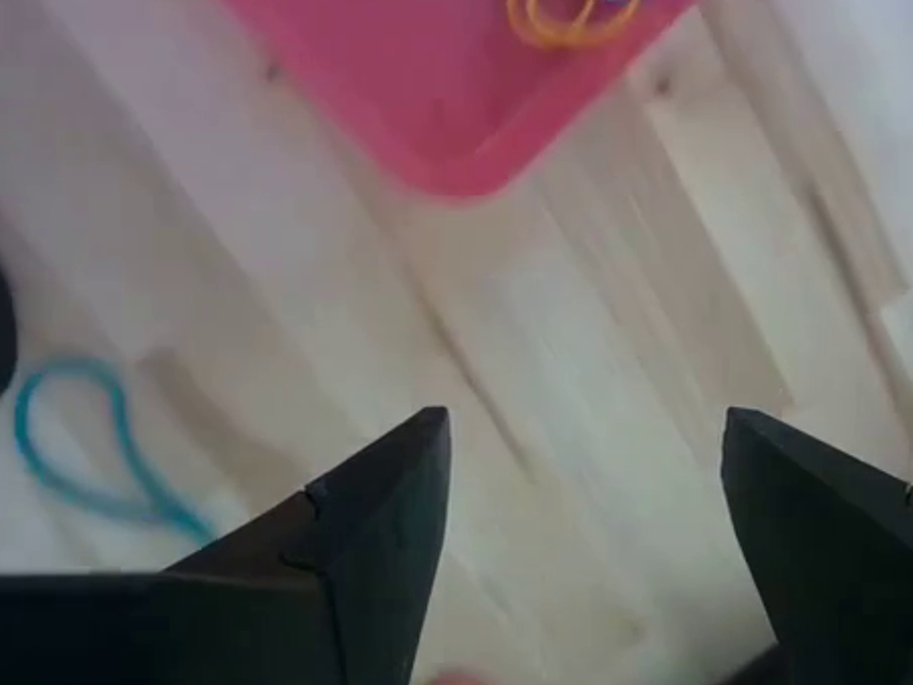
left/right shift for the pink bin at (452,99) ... 3.7cm to the left
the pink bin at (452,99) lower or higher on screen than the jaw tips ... higher
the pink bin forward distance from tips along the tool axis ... 11.6cm
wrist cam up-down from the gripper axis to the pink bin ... 5.2cm up
